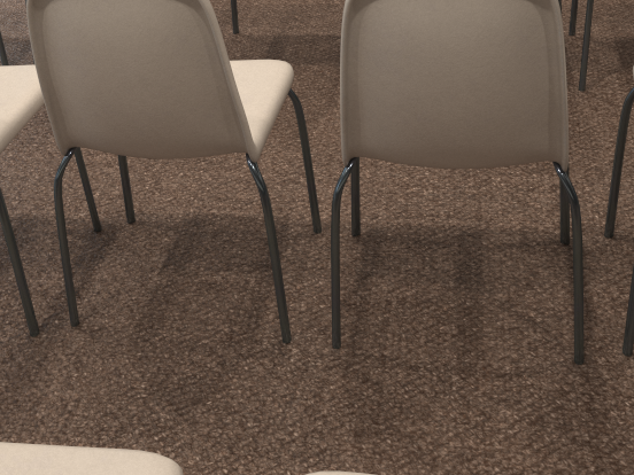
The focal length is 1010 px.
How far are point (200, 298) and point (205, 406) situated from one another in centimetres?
35

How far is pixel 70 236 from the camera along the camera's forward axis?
8.80 ft

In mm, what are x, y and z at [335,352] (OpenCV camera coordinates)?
(39, 244, 2268)

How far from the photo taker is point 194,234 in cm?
266

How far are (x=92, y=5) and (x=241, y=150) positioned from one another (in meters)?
0.45

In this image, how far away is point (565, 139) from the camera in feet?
6.26

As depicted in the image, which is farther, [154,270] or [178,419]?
[154,270]

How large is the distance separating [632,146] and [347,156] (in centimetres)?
118

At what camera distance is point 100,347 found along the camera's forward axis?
2.33m

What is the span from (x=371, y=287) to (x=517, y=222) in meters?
0.45

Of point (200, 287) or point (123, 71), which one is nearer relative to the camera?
point (123, 71)

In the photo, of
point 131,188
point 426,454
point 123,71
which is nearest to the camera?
point 123,71

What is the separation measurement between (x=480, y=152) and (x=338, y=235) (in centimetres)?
36

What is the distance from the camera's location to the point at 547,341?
2262 millimetres

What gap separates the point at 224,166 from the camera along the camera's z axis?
292 centimetres

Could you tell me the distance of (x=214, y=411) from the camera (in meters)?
2.15

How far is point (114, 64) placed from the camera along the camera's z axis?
1.88 metres

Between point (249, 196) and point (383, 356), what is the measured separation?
0.72 metres

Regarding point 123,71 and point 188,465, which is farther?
point 188,465

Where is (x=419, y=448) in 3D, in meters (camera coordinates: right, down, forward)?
(0.19, 0.39, 2.04)

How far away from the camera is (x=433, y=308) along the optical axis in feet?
7.77

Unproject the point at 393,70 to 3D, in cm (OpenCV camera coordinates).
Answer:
(14, -30, 181)

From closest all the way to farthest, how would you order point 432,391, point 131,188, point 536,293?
point 432,391 → point 536,293 → point 131,188
